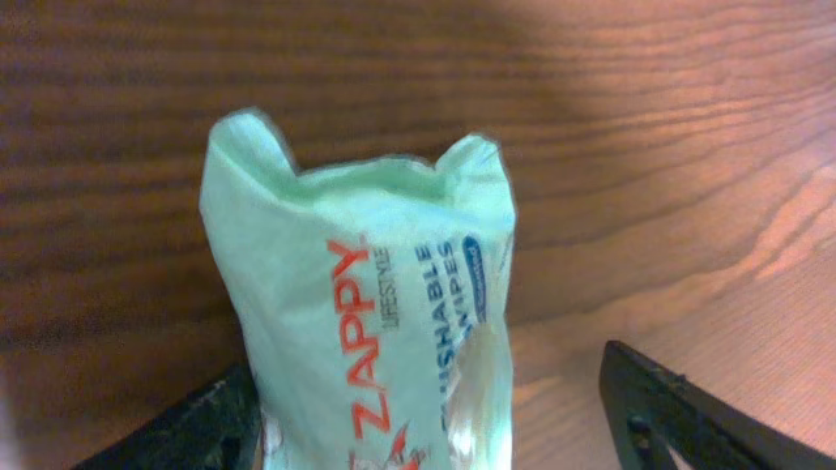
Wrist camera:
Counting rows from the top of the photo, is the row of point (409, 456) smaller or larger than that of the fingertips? larger
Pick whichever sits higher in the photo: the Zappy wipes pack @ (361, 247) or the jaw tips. the Zappy wipes pack @ (361, 247)
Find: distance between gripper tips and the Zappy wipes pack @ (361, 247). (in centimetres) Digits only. 4.0
